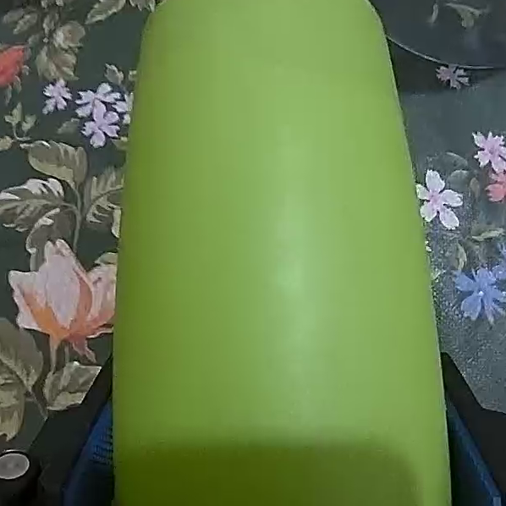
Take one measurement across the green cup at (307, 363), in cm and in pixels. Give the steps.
Actual size ≈ 5.5 cm
Endpoints: (115, 369), (438, 360)
Size in the image = sqrt((438 - 115)^2 + (369 - 360)^2) = 323 px
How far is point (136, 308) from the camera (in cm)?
8.5
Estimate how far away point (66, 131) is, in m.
0.16
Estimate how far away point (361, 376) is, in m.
0.07
